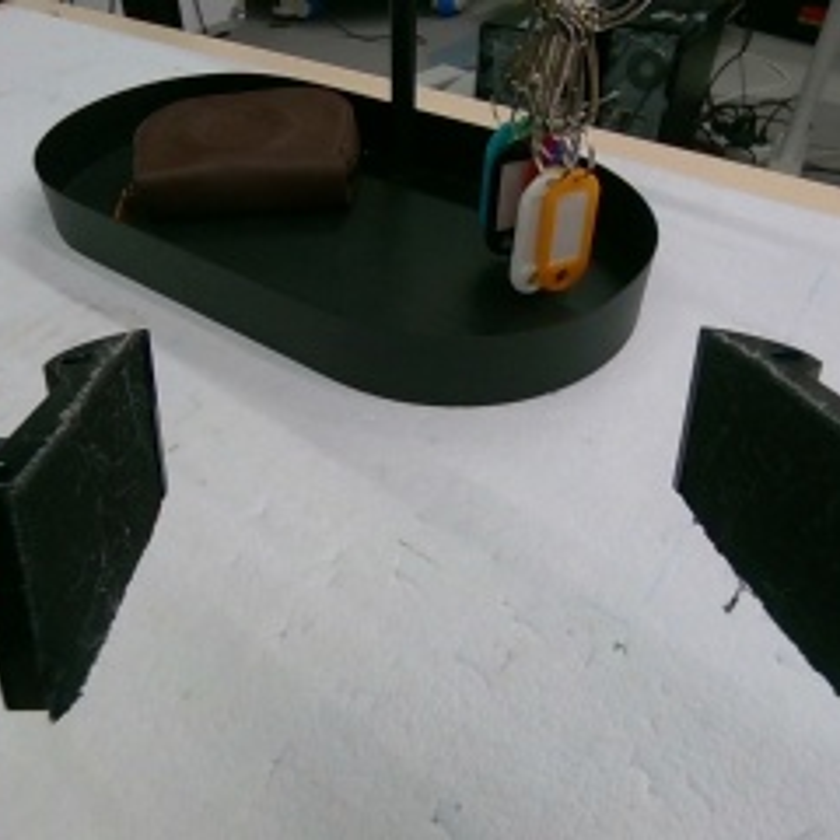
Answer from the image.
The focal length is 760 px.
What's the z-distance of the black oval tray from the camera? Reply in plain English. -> I'd estimate 31.3 centimetres.
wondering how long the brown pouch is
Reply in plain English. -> Roughly 10.5 centimetres.
